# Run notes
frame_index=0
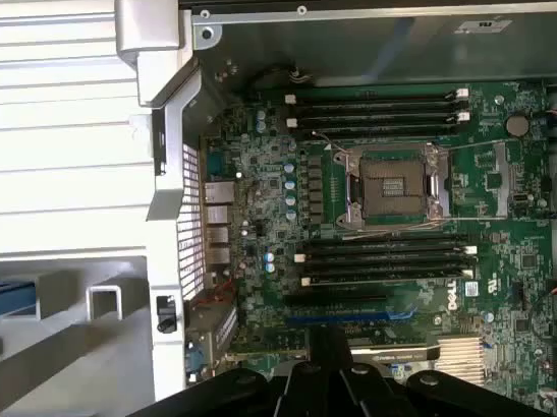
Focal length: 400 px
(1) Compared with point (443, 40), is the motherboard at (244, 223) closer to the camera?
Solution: nope
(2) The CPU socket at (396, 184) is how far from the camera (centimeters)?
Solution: 35.4 cm
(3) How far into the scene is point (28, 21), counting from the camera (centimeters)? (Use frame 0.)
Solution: 38.7 cm
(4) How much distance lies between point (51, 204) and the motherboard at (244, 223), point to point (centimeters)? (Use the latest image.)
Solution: 18.8 cm
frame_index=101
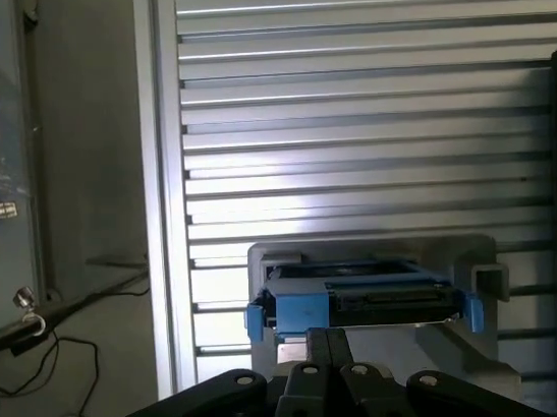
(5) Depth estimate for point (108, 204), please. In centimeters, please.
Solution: 119.7 cm
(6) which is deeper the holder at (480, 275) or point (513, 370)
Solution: the holder at (480, 275)
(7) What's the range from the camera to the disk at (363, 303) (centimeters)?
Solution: 19.8 cm
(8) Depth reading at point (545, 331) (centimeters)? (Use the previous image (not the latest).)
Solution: 34.9 cm
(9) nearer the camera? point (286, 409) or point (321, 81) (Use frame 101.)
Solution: point (286, 409)
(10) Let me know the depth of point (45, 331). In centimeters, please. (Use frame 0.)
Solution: 37.8 cm
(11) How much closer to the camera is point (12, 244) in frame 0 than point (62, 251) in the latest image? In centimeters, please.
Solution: 82.1 cm
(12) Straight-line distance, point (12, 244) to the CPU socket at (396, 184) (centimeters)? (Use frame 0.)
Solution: 36.3 cm
